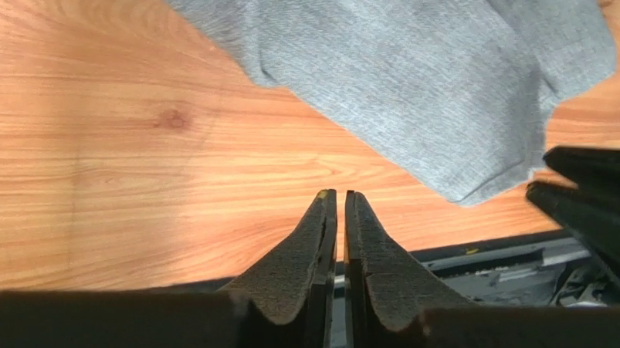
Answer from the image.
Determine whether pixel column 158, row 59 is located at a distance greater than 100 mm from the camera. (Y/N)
Y

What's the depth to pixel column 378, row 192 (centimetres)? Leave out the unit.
32.6

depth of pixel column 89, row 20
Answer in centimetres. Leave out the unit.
19.6

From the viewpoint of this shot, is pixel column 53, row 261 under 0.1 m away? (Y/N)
N

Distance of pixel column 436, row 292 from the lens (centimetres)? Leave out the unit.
7.7

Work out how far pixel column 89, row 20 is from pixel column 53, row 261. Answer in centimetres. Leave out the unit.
13.2

